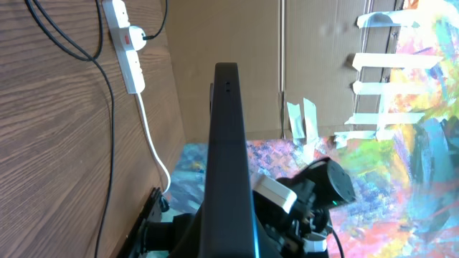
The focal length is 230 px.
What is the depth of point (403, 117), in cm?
100.0
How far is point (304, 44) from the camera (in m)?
0.881
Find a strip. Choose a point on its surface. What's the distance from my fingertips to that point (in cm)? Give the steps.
Where the fingertips would meet: at (227, 211), depth ≈ 9.5 cm
Strip: at (366, 59), depth ≈ 88.9 cm
Ahead = object depth - fingertip depth = 88.9 - 9.5 = 79.4 cm
Right of the fingertips ≈ 52.3 cm
Down from the fingertips ≈ -30.1 cm
Straight-line distance = √(ahead² + right² + down²) = √(79.4² + 52.3² + (-30.1)²) = 99.7 cm
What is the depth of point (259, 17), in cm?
85.1
